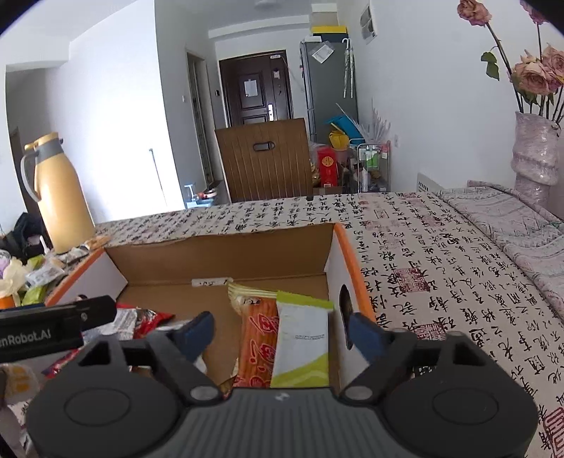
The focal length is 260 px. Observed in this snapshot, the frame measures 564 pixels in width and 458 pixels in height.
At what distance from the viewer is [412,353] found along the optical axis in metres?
0.075

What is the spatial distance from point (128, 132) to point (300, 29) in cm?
325.0

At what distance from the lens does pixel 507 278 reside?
0.845ft

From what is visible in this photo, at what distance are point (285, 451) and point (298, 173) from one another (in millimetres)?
1132

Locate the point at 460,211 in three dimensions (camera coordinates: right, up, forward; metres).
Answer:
(0.357, 0.087, 0.435)

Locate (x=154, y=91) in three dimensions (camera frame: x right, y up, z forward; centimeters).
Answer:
(-129.3, 164.2, 203.6)

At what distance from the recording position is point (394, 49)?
1.175 meters

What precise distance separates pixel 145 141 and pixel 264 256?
8.947ft

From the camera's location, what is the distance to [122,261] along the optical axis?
1.062 feet

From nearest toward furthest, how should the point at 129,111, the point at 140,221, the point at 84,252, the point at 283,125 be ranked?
the point at 84,252 < the point at 140,221 < the point at 283,125 < the point at 129,111

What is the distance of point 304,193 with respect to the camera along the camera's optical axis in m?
1.131

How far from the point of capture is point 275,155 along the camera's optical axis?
3.476 ft

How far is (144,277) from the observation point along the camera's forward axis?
336 millimetres

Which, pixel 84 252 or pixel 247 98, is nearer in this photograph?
pixel 84 252

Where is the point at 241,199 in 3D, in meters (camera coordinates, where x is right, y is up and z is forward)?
(-0.174, 0.235, 1.088)

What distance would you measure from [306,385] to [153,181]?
2908 millimetres

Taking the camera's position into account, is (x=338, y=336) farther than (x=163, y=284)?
No

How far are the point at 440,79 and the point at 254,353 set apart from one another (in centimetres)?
128.7

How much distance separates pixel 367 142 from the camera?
1.998 metres

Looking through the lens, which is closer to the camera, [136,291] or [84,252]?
[136,291]

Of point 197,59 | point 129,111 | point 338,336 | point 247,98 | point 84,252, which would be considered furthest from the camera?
point 247,98

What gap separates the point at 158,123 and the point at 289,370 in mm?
2786

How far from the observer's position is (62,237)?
48.4 cm
